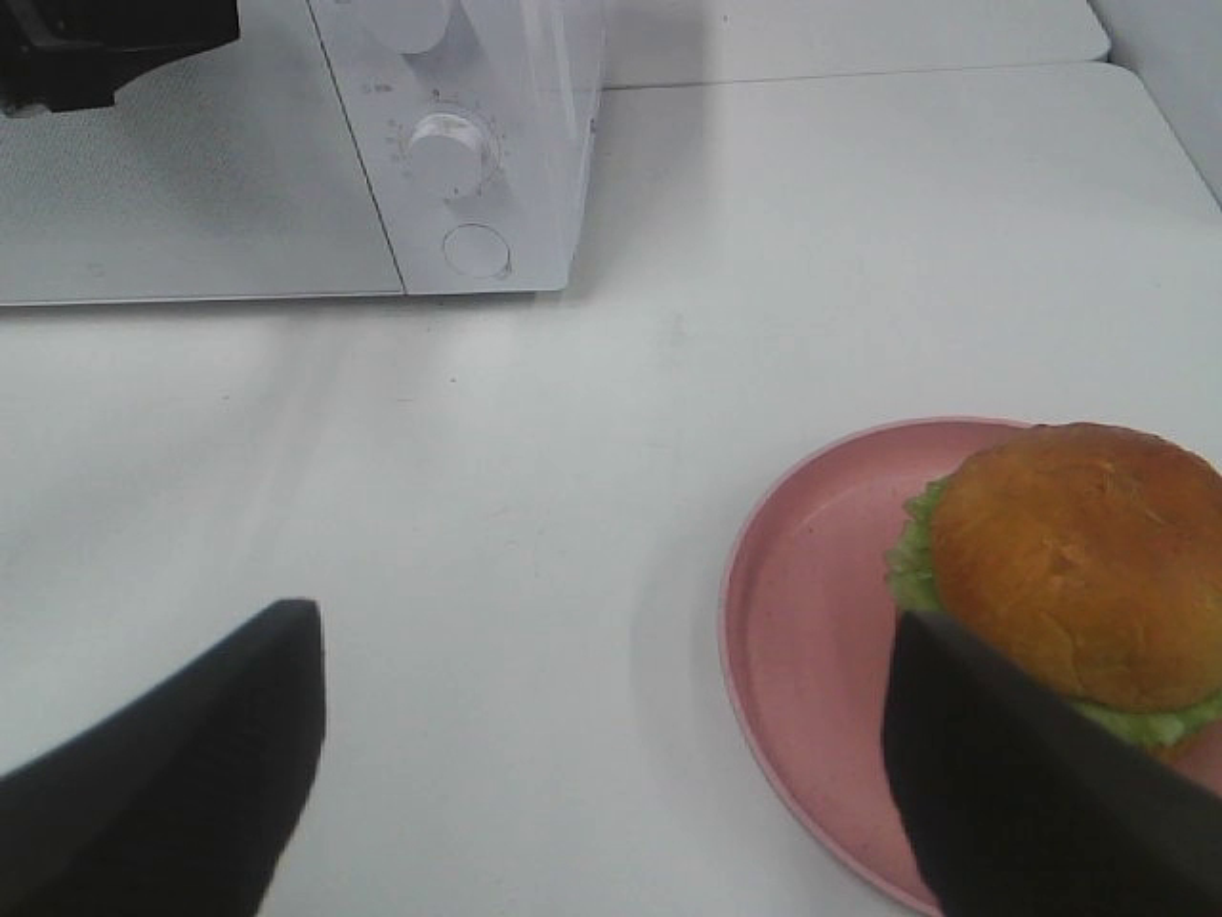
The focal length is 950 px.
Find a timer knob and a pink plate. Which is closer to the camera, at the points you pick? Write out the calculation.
Timer knob: pixel (451, 151), depth ≈ 44.1 cm
Pink plate: pixel (808, 612), depth ≈ 38.8 cm
Compare the depths: 38.8 < 44.1
Answer: pink plate
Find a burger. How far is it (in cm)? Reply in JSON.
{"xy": [1072, 543], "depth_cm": 26.6}
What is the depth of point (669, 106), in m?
0.666
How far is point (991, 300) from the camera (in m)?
0.507
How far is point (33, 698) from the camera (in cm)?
40.3
